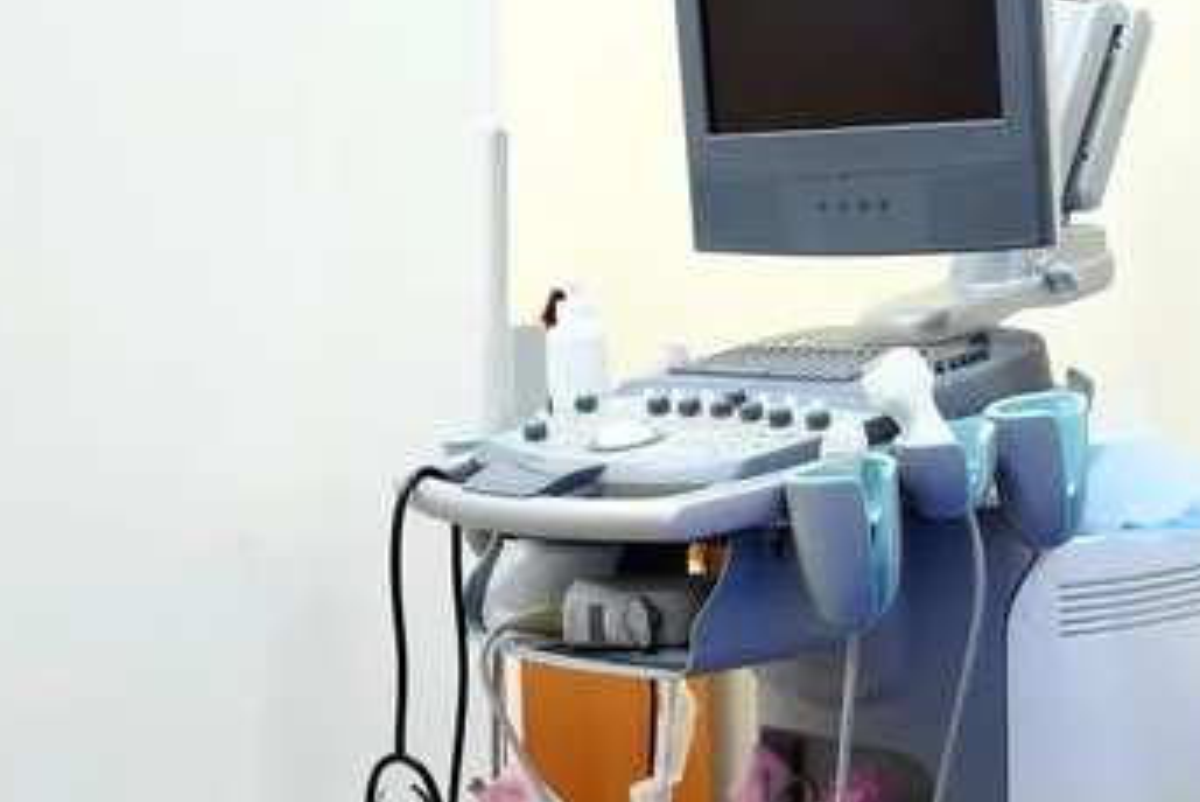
will need to grip the probe holder located at column 848, row 537, how wide is it
[cm] -> 8
So how far away from us is the probe holder located at column 848, row 537 in this picture in cm? -> 223
What's the depth of the ultrasound monitor located at column 865, row 22 in this frame in cm? -> 257
Estimate the camera's range to the stethoscope located at column 411, row 768. [cm] -> 273
